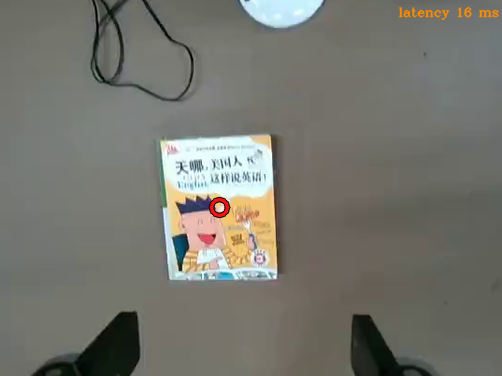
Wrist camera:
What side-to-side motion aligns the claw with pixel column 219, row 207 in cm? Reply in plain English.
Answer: Estimate: 7.3 centimetres left.
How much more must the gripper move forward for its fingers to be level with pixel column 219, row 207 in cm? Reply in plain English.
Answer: 42.1 centimetres ahead.
